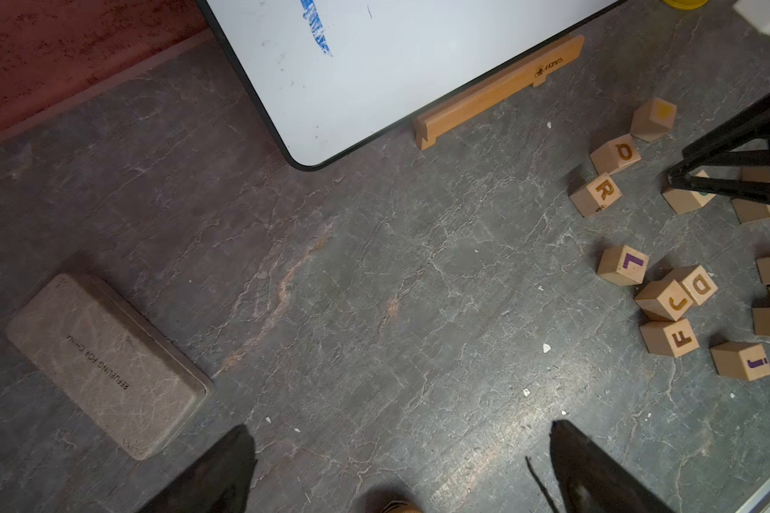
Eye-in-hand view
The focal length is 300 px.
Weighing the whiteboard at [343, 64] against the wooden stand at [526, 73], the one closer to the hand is the whiteboard.
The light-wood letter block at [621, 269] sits 310 millimetres from the camera.
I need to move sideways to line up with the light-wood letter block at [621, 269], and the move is 226 millimetres to the right.
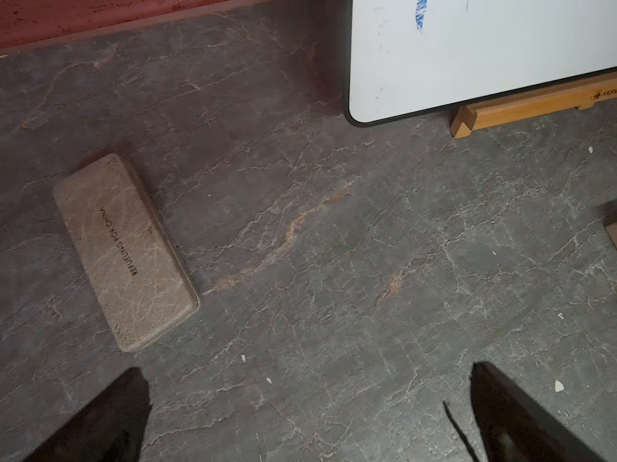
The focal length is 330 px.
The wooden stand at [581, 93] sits 323 millimetres from the camera.
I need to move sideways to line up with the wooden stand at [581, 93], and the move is 268 millimetres to the right.
